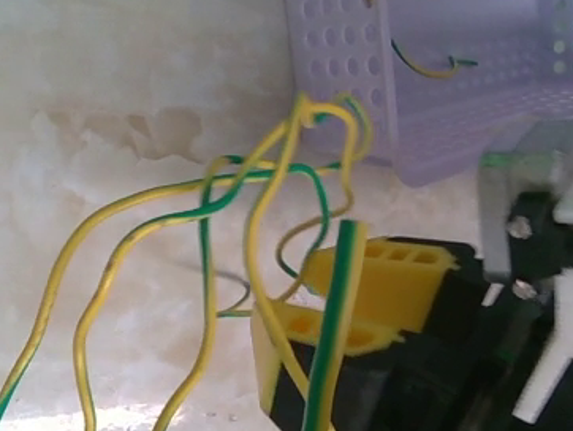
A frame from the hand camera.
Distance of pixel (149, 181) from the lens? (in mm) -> Around 310 mm.
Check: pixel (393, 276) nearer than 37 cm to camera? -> yes
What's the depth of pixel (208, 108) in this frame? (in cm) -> The camera is 32.5 cm from pixel (208, 108).
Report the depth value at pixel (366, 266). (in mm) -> The camera is 249 mm from pixel (366, 266).
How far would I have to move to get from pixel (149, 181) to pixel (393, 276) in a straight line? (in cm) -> It's about 13.4 cm.
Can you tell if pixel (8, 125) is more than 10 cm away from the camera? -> yes
